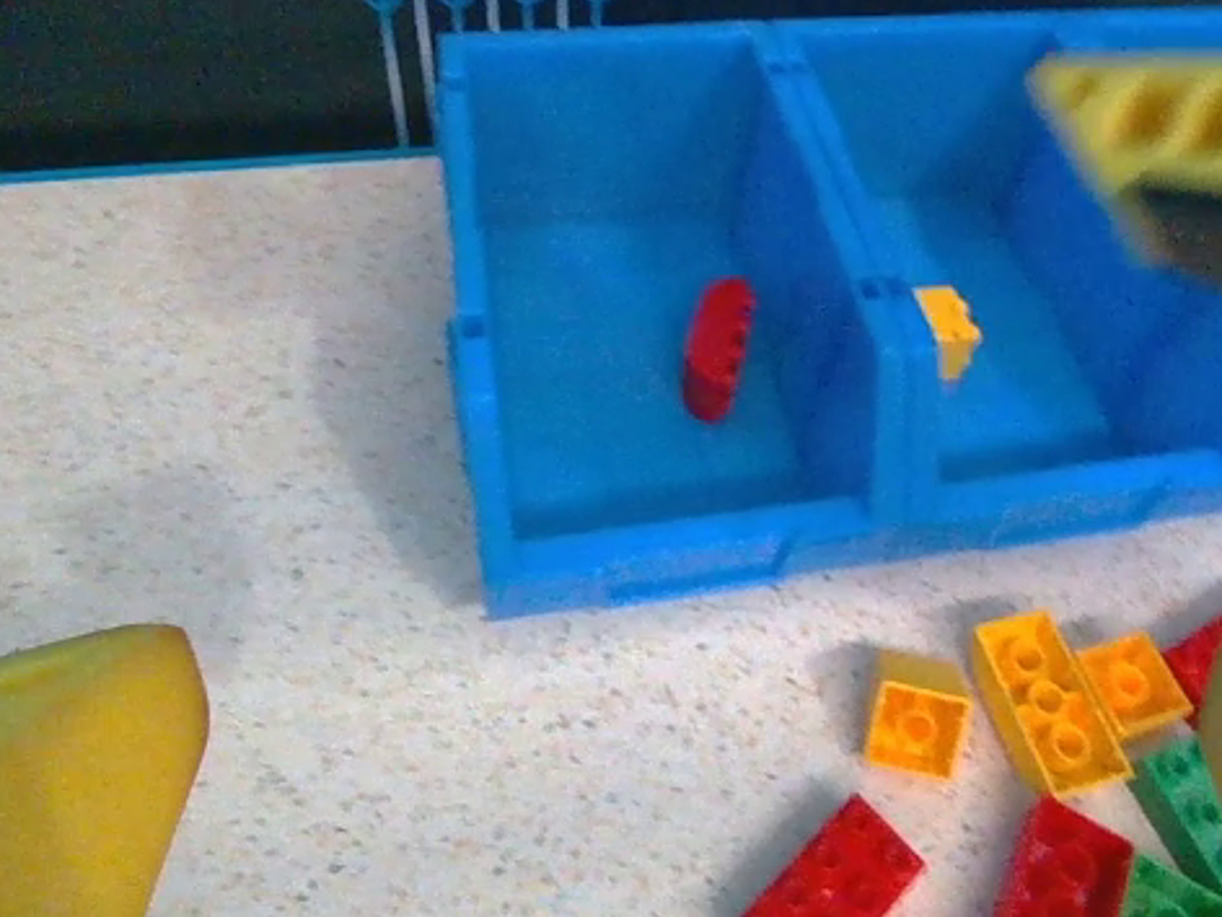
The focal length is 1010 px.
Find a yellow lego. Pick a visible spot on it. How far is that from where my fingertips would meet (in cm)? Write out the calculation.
Where the fingertips would meet: at (697, 685), depth ≈ 9.3 cm
Yellow lego: at (1036, 698), depth ≈ 37.1 cm
Ahead = object depth - fingertip depth = 37.1 - 9.3 = 27.8 cm
Right of the fingertips ≈ 13.0 cm
Down from the fingertips ≈ 10.8 cm
Straight-line distance = √(ahead² + right² + down²) = √(27.8² + 13.0² + 10.8²) = 32.5 cm
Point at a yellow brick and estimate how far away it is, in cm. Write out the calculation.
Position in the image: (1140, 698)
Edges: (1099, 700), (1167, 669)
Span in pixels = √((1167 - 1099)² + (700 - 669)²) = 75 px
Physical span ≈ 2.9 cm
Distance = focal length × physical span / span in pixels = 1010 × 2.9 / 75 = 39.1 cm
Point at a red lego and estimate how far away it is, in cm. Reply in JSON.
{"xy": [847, 879], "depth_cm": 32.2}
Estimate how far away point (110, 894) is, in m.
0.080
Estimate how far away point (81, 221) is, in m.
0.507
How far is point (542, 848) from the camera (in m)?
0.338
